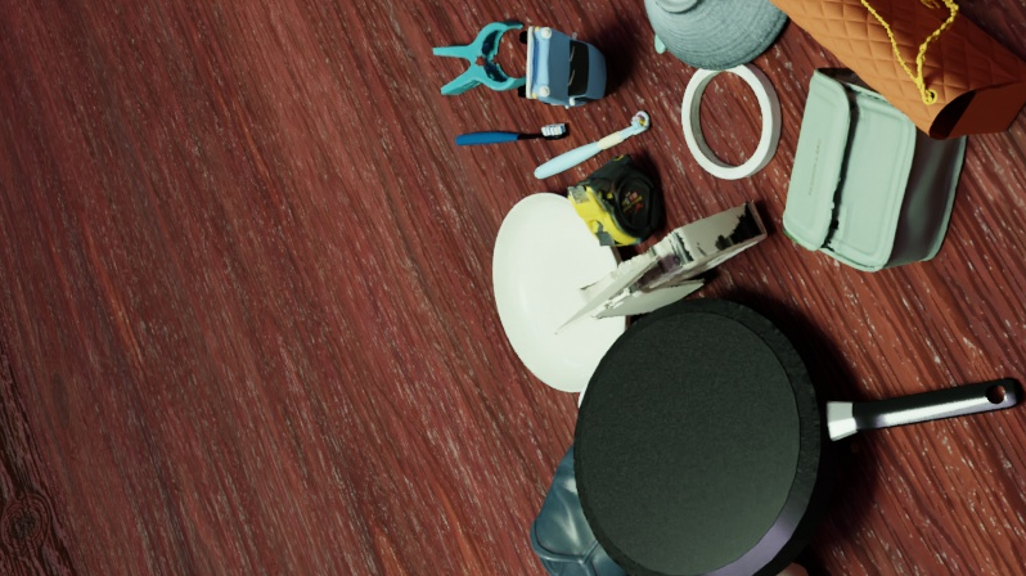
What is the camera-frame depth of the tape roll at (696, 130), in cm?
91.7
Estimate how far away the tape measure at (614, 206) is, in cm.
98.1
